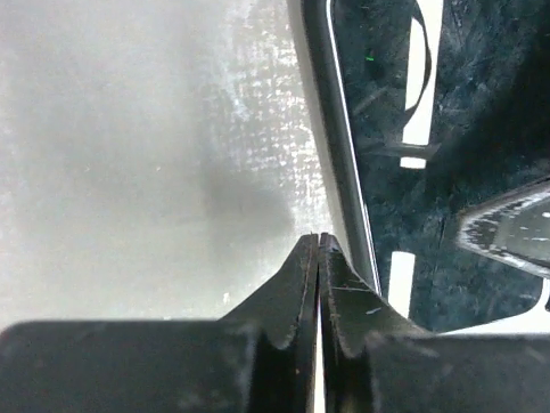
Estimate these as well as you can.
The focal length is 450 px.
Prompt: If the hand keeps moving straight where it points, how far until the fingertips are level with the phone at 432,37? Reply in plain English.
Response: The phone at 432,37: 0.049 meters.

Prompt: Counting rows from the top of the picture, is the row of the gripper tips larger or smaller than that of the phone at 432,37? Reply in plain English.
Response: The row number is larger for the gripper tips.

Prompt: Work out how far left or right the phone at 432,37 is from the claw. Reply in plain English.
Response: Approximately 0.036 meters right.

